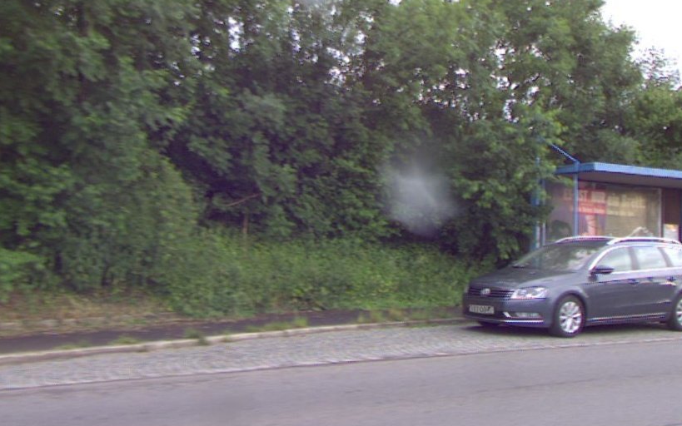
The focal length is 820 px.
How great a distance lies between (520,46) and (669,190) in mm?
5434

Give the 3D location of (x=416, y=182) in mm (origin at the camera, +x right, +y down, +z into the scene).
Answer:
(1592, -619, 18057)

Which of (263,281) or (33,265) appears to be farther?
(263,281)

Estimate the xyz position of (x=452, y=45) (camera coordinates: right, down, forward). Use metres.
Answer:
(2.14, -3.16, 16.58)

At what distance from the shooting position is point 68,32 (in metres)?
10.7

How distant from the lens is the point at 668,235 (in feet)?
68.7

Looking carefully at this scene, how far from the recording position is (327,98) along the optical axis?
16285 millimetres

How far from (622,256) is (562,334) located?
2.59 m

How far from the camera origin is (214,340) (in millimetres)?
10119

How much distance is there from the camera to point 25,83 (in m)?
11.4

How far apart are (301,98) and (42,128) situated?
5.59 meters

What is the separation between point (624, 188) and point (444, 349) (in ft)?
38.8

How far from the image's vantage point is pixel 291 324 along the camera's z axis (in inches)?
469

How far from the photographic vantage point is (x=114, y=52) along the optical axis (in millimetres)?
12450

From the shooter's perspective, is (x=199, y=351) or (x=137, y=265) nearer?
(x=199, y=351)

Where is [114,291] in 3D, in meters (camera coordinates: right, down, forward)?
(-3.73, 1.24, 13.12)

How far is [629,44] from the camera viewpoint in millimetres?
22018

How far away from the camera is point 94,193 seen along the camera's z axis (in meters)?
12.6

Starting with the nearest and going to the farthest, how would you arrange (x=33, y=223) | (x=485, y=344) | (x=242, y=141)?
1. (x=485, y=344)
2. (x=33, y=223)
3. (x=242, y=141)

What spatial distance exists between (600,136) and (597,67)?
1628 mm

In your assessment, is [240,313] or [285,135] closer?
[240,313]

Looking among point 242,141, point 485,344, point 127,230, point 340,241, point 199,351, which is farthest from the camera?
point 340,241

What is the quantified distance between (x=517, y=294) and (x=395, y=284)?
4276 millimetres
